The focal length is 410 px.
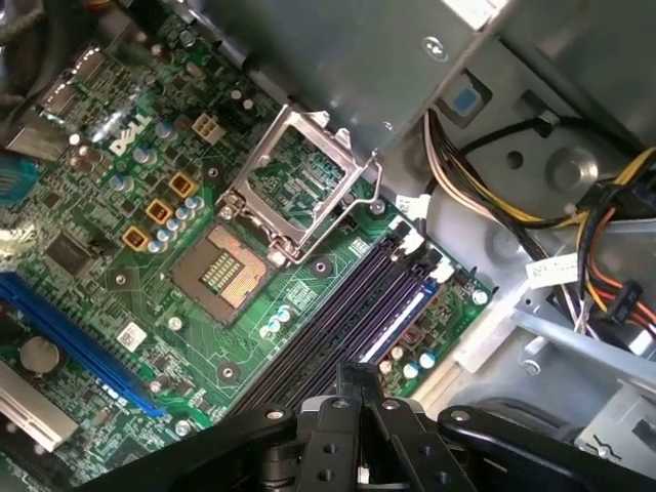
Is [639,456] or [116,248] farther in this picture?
[116,248]

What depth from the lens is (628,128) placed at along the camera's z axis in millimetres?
202

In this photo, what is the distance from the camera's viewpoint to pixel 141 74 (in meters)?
0.210

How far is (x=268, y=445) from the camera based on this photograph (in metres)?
0.097

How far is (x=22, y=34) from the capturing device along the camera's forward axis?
13.9 cm

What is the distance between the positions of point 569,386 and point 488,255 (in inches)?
3.51

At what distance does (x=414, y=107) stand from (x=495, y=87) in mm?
132

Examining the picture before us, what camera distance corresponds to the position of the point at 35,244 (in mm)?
213

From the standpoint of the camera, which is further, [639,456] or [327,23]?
[639,456]

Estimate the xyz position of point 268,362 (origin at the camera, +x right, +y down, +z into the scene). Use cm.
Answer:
(-3.2, 6.0, 21.5)

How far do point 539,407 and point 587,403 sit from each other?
0.027 metres

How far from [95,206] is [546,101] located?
0.250 m

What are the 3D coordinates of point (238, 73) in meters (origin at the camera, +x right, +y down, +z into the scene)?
(-0.047, -0.092, 0.210)

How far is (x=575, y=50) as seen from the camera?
0.624ft

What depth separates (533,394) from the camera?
0.229 meters

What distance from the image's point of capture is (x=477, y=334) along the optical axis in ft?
0.729

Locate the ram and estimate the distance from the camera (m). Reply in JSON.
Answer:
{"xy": [407, 308], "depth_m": 0.195}

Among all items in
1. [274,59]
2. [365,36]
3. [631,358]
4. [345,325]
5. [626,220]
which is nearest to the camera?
[365,36]
